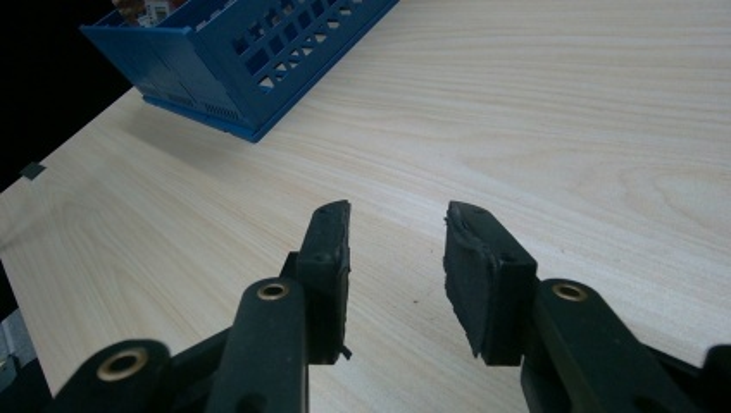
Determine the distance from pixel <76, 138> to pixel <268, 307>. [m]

0.532m.

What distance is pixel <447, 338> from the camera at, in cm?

15.8cm.

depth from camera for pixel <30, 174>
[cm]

43.4cm.

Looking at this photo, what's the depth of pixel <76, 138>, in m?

0.462m.

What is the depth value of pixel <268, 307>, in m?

0.067m.

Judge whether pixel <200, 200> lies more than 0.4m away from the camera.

No.

